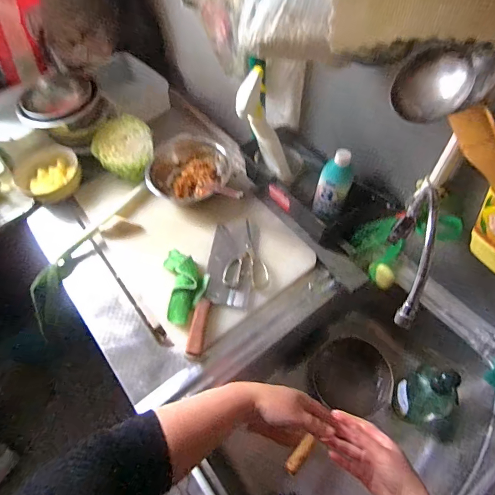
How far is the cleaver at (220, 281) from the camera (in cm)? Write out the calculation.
Opposite edges: (235, 224), (200, 356)
True span ≈ 29.2 cm
Span in pixels = √((235 - 200)² + (356 - 224)²) = 137 px
Focal length ≈ 360 px
Depth = focal length · true span / span in pixels = 360 · 29.2 / 137 = 76.7 cm
